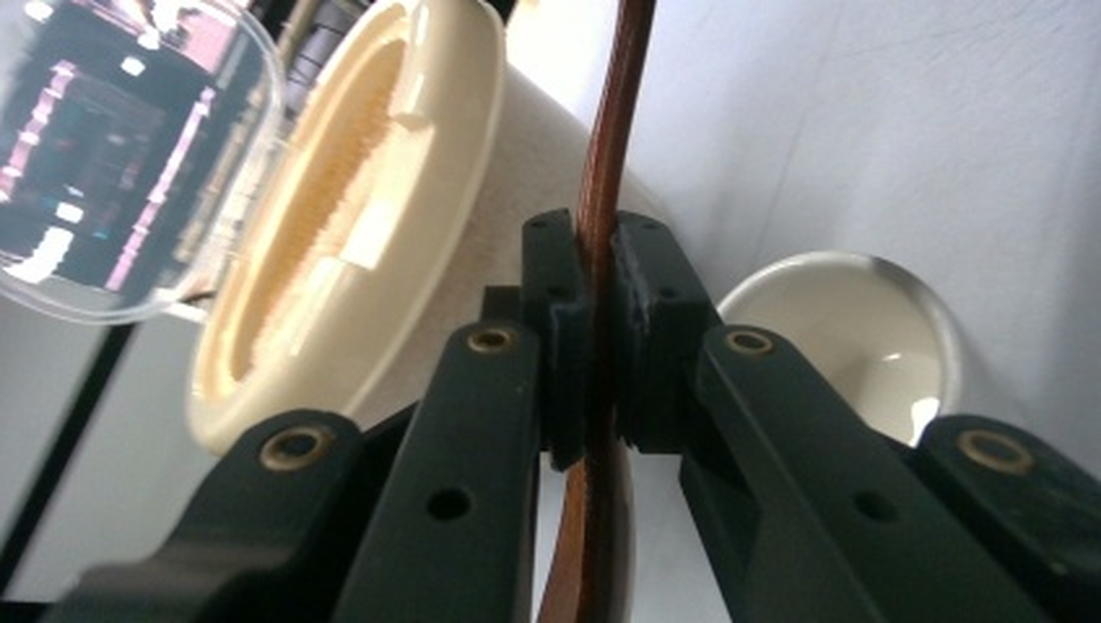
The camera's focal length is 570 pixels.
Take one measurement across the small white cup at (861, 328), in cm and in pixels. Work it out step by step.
Physical size: about 5.3 cm
Endpoints: (774, 265), (963, 402)
Size in the image = sqrt((963 - 774)^2 + (402 - 265)^2) = 233 px
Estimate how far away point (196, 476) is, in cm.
155.6
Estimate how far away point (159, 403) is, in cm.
147.7
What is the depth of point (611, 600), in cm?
9.3
